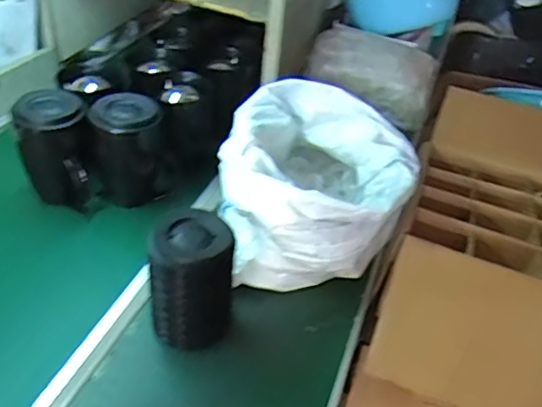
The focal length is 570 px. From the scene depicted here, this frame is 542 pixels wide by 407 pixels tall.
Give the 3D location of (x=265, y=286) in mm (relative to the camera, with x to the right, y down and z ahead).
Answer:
(-9, 139, 962)

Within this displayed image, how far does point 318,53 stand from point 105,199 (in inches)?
27.05

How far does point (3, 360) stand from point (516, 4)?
2225 millimetres

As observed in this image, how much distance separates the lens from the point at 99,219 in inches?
45.50

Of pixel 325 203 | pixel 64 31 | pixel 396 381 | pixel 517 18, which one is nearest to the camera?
pixel 325 203

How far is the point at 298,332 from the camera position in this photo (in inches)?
36.31

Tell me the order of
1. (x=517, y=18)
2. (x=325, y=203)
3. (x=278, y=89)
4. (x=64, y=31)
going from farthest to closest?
(x=517, y=18) → (x=64, y=31) → (x=278, y=89) → (x=325, y=203)

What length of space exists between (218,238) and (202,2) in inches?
26.59

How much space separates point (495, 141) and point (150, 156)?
90.0 cm

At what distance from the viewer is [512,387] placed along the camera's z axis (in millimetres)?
893

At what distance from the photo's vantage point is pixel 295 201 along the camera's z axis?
2.810 feet

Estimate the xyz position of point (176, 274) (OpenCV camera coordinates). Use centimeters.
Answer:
(-12.9, 9.6, 78.1)

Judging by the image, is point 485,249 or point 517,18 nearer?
point 485,249

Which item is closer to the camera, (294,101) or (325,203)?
(325,203)

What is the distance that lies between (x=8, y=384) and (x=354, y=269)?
71.6 centimetres

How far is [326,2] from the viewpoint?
170.7 centimetres

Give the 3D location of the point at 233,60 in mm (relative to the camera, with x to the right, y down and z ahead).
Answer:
(-86, -326, 1307)

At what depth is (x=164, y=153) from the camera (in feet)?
3.582

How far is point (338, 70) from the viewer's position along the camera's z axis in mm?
1478

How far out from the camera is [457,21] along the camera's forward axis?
2.223 metres

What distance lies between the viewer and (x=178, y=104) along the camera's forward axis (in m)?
1.142

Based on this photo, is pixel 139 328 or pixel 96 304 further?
pixel 96 304

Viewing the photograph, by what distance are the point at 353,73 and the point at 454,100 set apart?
261 mm
